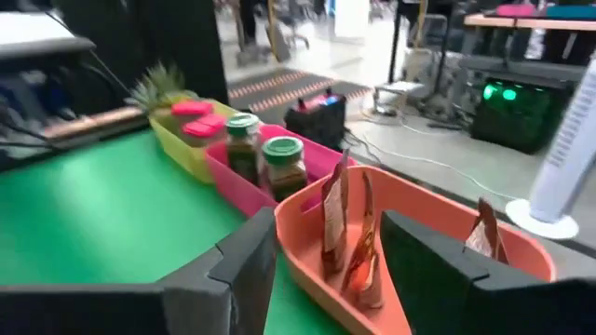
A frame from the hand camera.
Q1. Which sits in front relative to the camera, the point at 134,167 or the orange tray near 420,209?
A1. the orange tray near 420,209

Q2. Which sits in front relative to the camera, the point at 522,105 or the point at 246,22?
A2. the point at 522,105

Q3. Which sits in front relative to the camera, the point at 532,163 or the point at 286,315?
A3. the point at 286,315

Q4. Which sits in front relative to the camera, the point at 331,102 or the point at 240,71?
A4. the point at 331,102

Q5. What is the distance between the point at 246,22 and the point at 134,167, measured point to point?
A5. 457 centimeters

